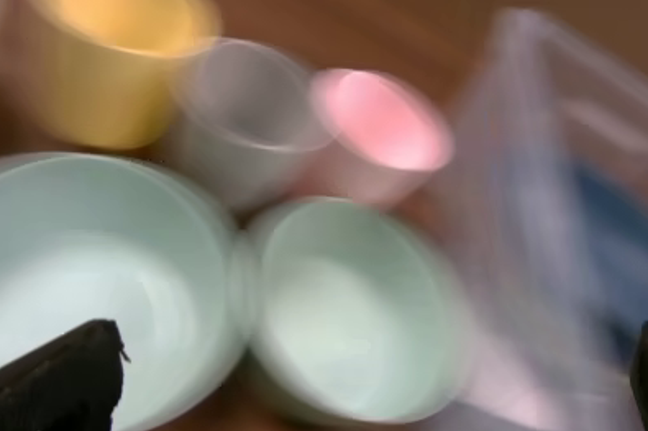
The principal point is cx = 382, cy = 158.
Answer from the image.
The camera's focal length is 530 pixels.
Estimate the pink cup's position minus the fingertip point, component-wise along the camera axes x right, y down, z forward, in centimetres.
(0.7, -4.0, 21.6)
